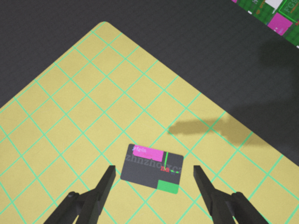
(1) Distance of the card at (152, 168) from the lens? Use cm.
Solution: Depth: 25.3 cm.
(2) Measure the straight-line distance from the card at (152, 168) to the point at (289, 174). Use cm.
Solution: About 18.7 cm.
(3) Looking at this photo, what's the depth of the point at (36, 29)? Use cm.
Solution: The depth is 36.3 cm.
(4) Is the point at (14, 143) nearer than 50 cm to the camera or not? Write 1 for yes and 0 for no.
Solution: 1
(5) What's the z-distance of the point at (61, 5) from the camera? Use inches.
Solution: The depth is 14.8 in.
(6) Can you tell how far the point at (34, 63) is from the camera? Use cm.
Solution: Somewhere near 33.5 cm.
